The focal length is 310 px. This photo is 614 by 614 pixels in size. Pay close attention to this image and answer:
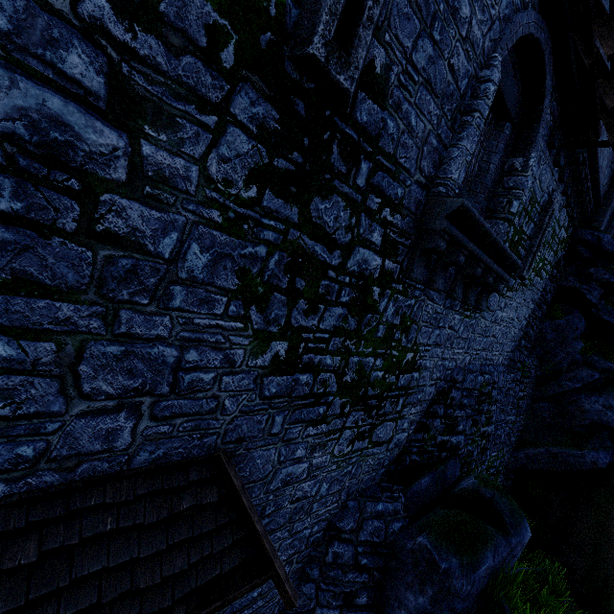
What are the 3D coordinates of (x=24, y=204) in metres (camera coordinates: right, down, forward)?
(-1.84, -0.67, 2.00)

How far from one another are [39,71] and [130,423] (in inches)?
108

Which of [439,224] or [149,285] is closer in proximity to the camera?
[149,285]

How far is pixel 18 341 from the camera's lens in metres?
2.20

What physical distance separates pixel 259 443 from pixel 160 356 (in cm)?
203

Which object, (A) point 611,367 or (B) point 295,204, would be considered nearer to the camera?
(B) point 295,204

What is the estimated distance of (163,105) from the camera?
91.3 inches

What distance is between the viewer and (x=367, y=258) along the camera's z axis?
4.46 metres

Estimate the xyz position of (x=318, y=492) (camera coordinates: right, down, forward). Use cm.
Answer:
(22, 341, 564)

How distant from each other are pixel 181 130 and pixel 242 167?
1.89 feet

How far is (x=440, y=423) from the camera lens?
27.5ft

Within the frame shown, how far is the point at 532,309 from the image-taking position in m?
12.1

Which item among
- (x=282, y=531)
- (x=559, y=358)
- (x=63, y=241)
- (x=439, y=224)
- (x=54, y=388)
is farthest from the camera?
(x=559, y=358)

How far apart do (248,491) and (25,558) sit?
8.08 ft

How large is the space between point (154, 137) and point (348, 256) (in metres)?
2.60

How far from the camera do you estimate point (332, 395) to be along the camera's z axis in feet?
16.3

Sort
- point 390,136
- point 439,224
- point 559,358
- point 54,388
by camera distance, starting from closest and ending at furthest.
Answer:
point 54,388, point 390,136, point 439,224, point 559,358

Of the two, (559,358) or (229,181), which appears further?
(559,358)

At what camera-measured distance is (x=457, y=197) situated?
458 centimetres

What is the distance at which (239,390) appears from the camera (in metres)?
3.66

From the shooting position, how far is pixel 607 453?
13.3 metres

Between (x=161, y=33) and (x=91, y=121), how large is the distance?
0.81m

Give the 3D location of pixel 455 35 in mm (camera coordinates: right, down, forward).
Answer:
(2029, -3711, 4203)
